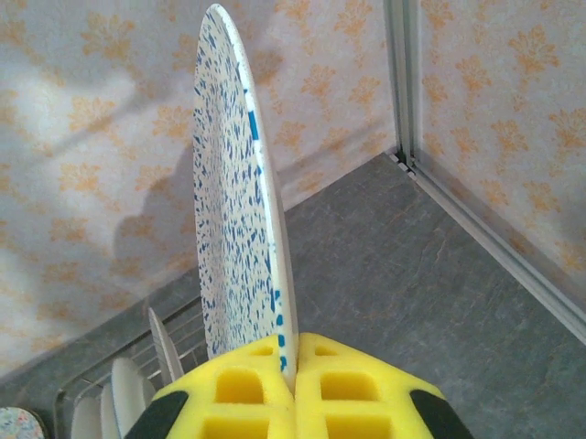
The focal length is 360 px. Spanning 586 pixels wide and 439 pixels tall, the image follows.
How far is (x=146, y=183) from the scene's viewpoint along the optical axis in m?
0.522

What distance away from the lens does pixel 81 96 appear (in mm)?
406

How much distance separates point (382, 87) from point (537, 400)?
1.626 feet

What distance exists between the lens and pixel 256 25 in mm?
438

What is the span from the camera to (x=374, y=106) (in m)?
0.620

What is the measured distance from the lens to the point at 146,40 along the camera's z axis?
0.396m

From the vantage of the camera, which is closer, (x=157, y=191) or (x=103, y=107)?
(x=103, y=107)

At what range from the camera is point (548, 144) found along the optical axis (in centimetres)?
41.0

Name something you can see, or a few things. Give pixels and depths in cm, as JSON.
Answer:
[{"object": "plate", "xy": [230, 202], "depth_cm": 16.7}]

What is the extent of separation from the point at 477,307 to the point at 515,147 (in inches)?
8.95

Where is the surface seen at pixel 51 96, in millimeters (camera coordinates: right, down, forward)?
(-271, -133, 392)

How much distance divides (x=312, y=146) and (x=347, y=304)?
270mm

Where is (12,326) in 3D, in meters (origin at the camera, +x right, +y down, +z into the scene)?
(-0.474, 0.183, 0.591)

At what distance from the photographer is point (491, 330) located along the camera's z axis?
0.490 metres

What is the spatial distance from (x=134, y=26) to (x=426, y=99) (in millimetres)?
438

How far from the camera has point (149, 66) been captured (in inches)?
16.39

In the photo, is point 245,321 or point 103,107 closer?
point 245,321

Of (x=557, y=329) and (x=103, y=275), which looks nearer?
(x=557, y=329)
